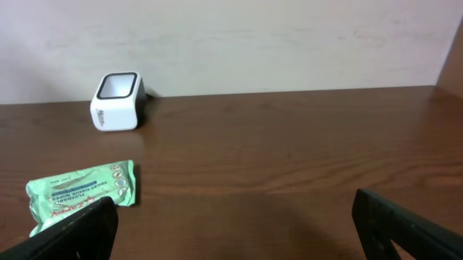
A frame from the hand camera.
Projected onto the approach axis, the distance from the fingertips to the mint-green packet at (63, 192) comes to 155 millimetres.
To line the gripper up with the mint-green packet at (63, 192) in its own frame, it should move 206 millimetres to the left and 119 millimetres down.
